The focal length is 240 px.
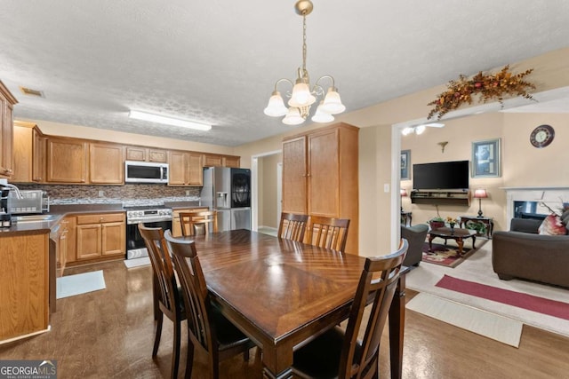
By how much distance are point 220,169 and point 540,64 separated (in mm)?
4829

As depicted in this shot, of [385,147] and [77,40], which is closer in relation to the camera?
[77,40]

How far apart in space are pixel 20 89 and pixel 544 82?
17.2 feet

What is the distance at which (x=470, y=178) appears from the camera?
19.7 ft

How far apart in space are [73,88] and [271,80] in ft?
7.35

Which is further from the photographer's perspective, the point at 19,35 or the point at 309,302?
the point at 19,35

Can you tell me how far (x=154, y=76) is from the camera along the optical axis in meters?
2.42

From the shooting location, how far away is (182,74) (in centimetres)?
238

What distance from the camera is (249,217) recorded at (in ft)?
18.0

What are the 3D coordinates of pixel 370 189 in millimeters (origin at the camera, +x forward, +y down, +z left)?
(3277, 0, -1184)

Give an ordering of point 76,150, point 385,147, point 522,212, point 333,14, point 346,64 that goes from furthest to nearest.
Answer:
point 522,212 → point 76,150 → point 385,147 → point 346,64 → point 333,14

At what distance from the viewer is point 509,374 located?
1.57m

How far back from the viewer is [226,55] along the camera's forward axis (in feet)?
6.77

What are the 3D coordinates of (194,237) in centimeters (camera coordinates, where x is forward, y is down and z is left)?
(243, 49, 92)

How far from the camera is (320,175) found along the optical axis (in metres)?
3.22

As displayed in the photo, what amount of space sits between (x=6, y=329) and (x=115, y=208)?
279 cm

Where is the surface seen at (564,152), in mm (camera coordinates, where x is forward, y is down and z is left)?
(4684, -737, -5515)

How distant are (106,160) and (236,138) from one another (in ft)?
7.93

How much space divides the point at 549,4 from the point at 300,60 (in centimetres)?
165

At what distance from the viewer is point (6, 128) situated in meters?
2.45

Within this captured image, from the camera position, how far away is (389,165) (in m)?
3.10

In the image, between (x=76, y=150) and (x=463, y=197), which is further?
(x=463, y=197)

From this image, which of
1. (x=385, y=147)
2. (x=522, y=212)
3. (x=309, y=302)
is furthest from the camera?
(x=522, y=212)
